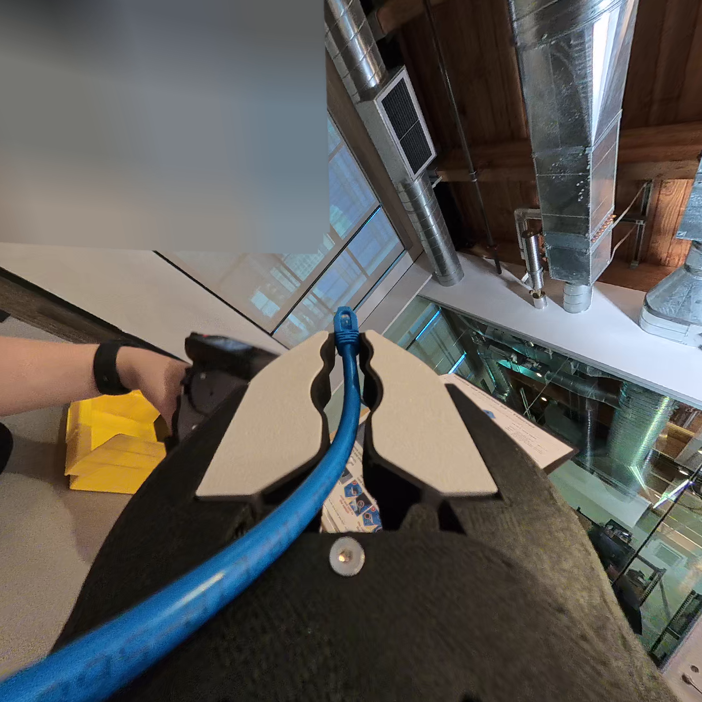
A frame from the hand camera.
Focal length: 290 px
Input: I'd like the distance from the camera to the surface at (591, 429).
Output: 15.5 feet.
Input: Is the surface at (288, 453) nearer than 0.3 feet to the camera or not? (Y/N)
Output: Y
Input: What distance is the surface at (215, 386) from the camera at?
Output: Roughly 1.0 feet.
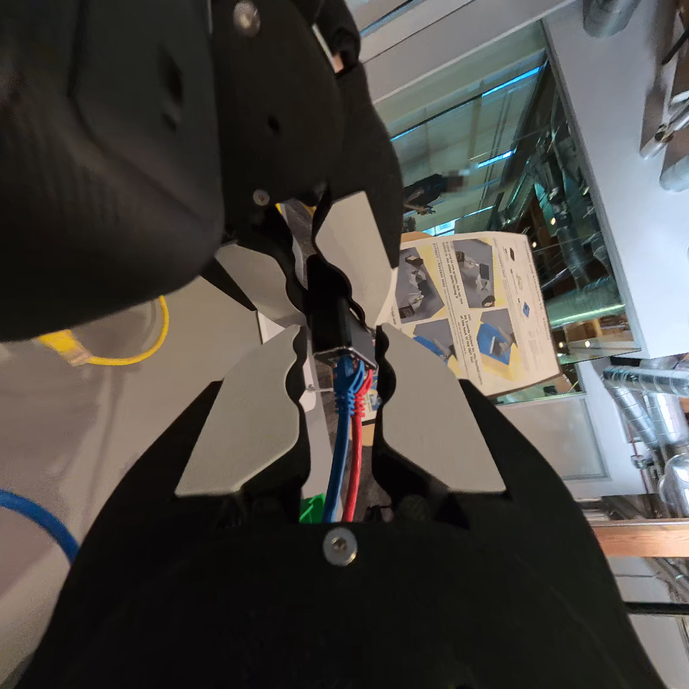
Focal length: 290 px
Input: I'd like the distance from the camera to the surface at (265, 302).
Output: 0.5 feet.
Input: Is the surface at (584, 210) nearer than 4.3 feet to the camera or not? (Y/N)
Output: N
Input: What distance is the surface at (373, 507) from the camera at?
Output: Roughly 8.8 feet.
